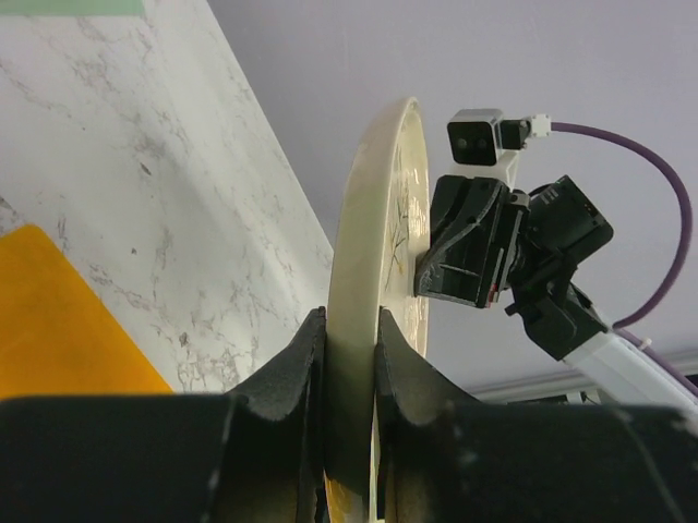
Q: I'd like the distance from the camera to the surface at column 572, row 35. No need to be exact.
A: 56 cm from the camera.
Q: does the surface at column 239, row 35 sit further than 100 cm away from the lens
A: No
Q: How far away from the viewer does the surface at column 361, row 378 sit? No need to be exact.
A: About 11 cm from the camera.
